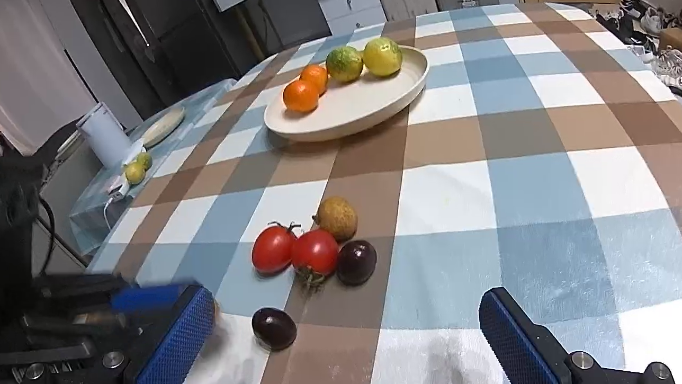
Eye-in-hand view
Does the plum have to move farther from or closer to the camera to get to the plate at (384,110)? Answer in JSON.

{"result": "farther"}

Which lateral direction should the white jug be displaced in so that it is horizontally centred in the frame, the camera remaining stationary? Answer in JSON.

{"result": "right"}

Does the plate at (384,110) appear to the left or to the right of the white jug in the frame? Answer in JSON.

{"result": "right"}

Given the tomatoes, is the white jug left or right of it in the image? Answer in JSON.

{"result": "left"}

Is the gripper opening of 4.9 centimeters too narrow to fit around the plum? Answer in JSON.

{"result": false}

If the robot picked up the plum, which way would it have to carry it in the image to reach the white jug, down or up? Answer in JSON.

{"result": "up"}

Across the image, toward the white jug, which way does the plum need to go? Left or right? Answer in JSON.

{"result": "left"}

